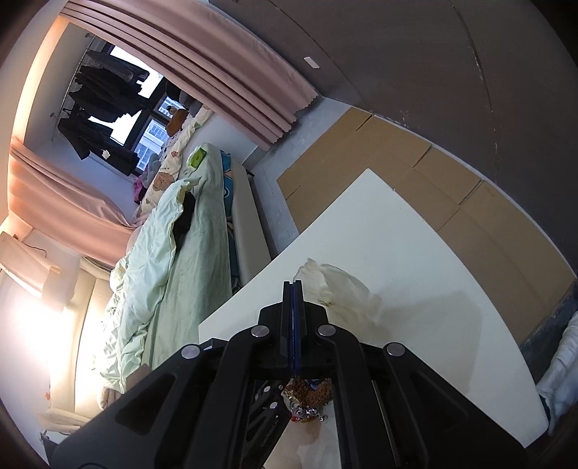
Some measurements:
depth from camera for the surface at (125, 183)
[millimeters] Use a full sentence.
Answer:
The distance from the camera to the surface at (125, 183) is 2116 millimeters.
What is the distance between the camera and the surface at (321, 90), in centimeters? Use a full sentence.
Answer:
The distance from the camera to the surface at (321, 90) is 135.5 centimeters.
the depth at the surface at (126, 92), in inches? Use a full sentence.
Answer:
The surface at (126, 92) sits 51.0 inches from the camera.
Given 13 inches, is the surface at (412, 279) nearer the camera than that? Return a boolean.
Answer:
True
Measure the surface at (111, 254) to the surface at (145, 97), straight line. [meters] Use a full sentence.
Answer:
The vector from the surface at (111, 254) to the surface at (145, 97) has a length of 1.704 meters.
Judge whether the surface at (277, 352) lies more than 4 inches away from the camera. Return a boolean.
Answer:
False
